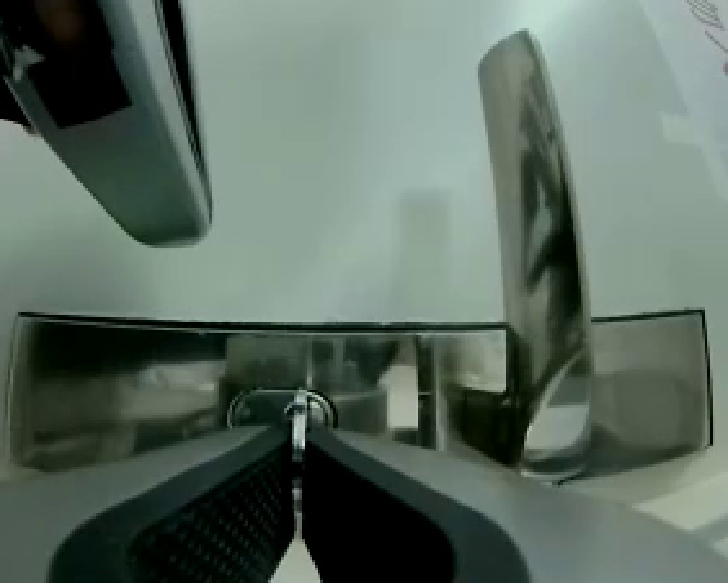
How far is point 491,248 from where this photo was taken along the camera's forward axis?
170 mm

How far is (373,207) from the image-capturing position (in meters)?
0.166

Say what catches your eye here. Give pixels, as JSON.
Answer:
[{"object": "key", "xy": [298, 414]}]

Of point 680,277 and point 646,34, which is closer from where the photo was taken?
point 680,277

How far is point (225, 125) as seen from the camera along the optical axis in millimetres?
165

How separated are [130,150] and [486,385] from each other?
0.142 m

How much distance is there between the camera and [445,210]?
170mm

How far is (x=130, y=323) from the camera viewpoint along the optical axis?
14.4 centimetres

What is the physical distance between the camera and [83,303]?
144 mm

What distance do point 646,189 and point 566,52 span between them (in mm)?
92

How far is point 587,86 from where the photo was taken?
0.632ft

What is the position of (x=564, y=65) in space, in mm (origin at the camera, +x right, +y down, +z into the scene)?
(119, -126, 193)

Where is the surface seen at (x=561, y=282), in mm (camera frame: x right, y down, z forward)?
(52, -1, 99)

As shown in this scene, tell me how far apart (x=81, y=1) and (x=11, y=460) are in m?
0.183

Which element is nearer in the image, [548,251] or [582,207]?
[548,251]

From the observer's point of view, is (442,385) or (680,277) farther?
(680,277)

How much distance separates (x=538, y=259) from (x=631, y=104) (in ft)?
0.569

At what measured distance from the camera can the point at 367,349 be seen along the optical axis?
14.9 centimetres
